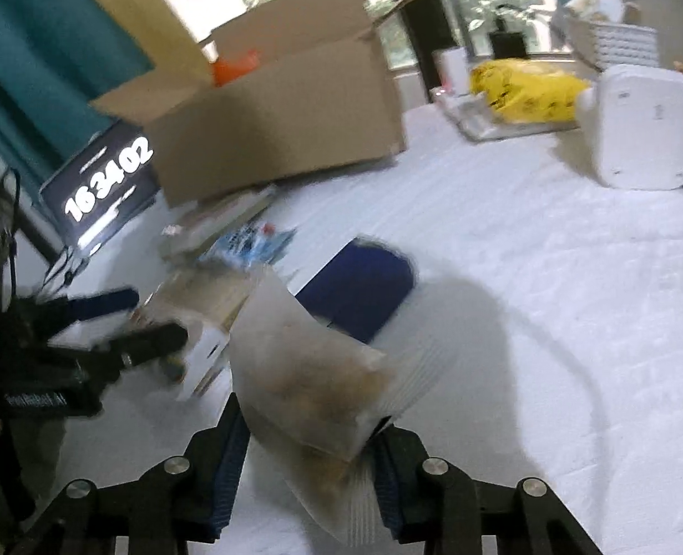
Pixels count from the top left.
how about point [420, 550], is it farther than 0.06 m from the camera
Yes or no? yes
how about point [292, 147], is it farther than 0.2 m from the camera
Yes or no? yes
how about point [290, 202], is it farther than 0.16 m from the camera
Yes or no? yes
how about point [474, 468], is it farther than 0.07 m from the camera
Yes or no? yes
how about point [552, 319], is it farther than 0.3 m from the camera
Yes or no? no
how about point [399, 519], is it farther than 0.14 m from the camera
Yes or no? no
